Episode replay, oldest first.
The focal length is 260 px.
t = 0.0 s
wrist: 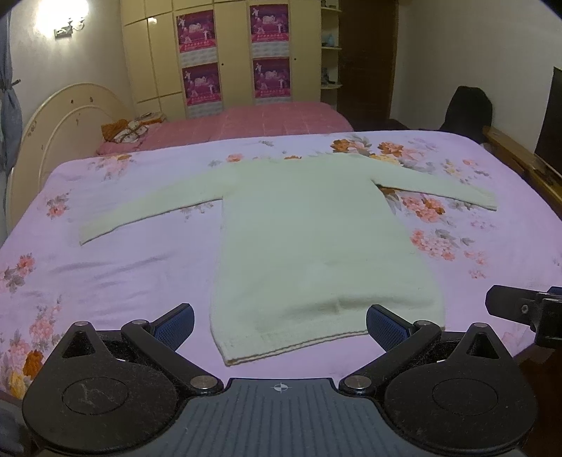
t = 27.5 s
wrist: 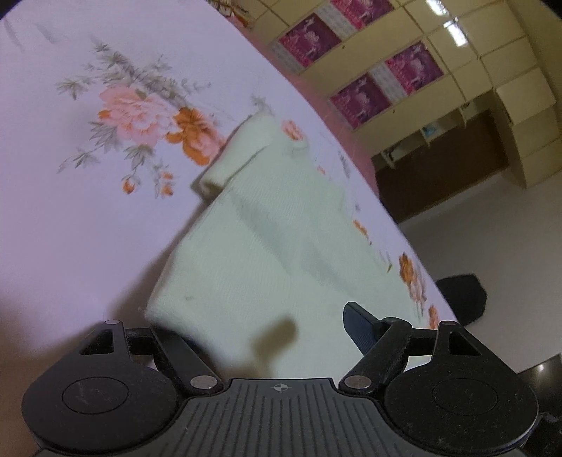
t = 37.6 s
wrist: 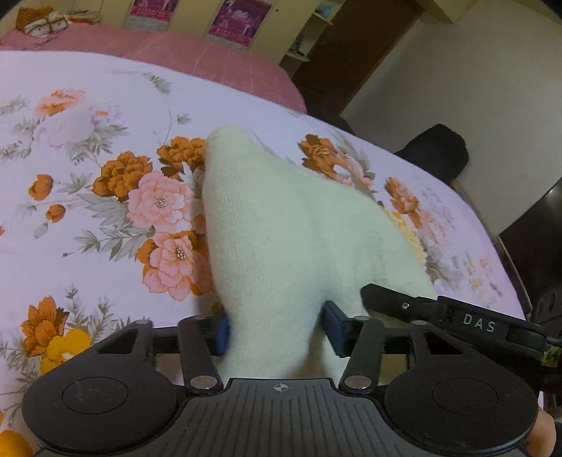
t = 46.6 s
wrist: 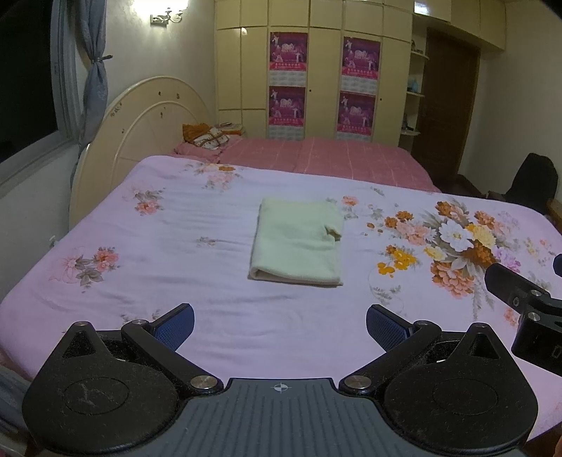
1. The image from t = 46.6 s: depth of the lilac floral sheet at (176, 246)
0.572 m
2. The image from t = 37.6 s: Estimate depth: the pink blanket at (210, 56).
1.118 m
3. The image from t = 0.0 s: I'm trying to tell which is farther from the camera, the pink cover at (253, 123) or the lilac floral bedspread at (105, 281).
The pink cover
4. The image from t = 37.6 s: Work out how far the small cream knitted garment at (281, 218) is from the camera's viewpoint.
0.160 m
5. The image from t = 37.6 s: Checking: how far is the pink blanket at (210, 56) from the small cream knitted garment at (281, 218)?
1.436 m
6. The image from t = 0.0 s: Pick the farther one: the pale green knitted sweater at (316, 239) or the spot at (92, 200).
The spot at (92, 200)
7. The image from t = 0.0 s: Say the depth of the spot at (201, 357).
0.324 m
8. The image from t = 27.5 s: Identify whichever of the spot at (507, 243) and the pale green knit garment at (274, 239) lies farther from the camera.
The spot at (507, 243)
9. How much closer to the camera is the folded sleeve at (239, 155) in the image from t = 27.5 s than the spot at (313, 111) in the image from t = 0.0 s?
1.747 m
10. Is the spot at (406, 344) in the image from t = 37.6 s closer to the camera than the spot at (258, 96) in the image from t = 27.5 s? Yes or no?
Yes
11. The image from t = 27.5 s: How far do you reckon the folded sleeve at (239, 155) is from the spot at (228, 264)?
0.105 m
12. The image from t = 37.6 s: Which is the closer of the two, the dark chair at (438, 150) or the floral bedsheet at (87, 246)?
The floral bedsheet
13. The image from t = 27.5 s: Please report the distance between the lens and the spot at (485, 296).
1.798 m
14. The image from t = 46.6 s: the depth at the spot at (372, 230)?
0.654 m
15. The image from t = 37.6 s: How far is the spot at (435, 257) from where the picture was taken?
0.350 m
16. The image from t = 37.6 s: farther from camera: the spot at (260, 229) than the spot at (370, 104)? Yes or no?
No
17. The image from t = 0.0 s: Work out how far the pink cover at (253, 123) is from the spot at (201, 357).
1.752 m
